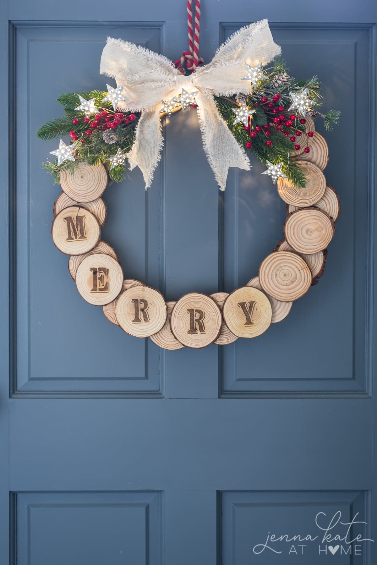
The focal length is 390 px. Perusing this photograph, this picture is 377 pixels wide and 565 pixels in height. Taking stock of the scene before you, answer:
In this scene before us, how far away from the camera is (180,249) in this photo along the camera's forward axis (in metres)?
0.98

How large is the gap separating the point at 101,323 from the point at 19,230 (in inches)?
12.4

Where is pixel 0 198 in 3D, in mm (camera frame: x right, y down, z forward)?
(-470, -209, 984)

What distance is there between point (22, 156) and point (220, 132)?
503 mm

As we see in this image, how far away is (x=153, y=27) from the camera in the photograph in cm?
97

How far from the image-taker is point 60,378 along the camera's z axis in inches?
39.2

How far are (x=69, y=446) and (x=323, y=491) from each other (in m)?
0.65

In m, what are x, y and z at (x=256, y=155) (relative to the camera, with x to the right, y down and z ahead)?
(0.16, -0.30, 0.91)

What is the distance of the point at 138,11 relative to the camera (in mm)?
956

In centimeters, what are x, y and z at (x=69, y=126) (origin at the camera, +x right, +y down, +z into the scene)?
(-27, -35, 89)

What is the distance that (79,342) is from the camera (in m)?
0.99

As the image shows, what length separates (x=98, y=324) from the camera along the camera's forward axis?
0.99 meters

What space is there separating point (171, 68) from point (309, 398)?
0.85 m

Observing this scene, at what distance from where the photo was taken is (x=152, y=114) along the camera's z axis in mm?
880

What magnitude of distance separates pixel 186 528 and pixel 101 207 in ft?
2.67

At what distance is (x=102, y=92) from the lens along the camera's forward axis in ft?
2.93

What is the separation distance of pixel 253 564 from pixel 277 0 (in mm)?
1392

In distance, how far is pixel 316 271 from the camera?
915 mm
